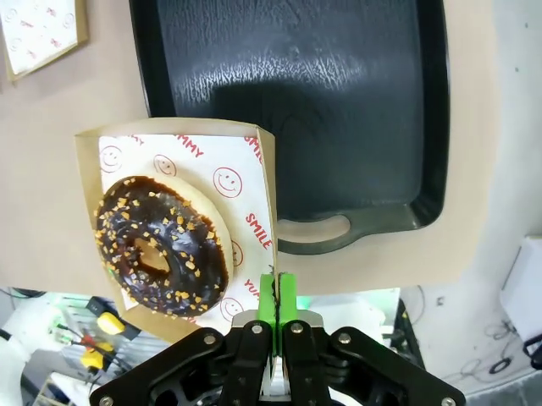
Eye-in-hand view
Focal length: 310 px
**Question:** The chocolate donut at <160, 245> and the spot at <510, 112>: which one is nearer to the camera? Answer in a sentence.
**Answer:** Of the chocolate donut at <160, 245> and the spot at <510, 112>, the camera is closer to the chocolate donut at <160, 245>.

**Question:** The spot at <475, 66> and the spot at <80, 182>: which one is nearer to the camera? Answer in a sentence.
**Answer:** Of the spot at <475, 66> and the spot at <80, 182>, the camera is closer to the spot at <475, 66>.

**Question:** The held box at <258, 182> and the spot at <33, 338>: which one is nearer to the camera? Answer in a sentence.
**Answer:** Of the held box at <258, 182> and the spot at <33, 338>, the camera is closer to the held box at <258, 182>.

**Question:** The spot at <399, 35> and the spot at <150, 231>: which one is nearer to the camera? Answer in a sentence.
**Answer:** Of the spot at <399, 35> and the spot at <150, 231>, the camera is closer to the spot at <150, 231>.

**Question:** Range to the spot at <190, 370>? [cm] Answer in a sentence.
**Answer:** The spot at <190, 370> appears at a camera distance of 8.6 centimetres.

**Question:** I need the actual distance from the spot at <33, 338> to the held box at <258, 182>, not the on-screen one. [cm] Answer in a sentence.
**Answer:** The spot at <33, 338> and the held box at <258, 182> are 83.9 centimetres apart.

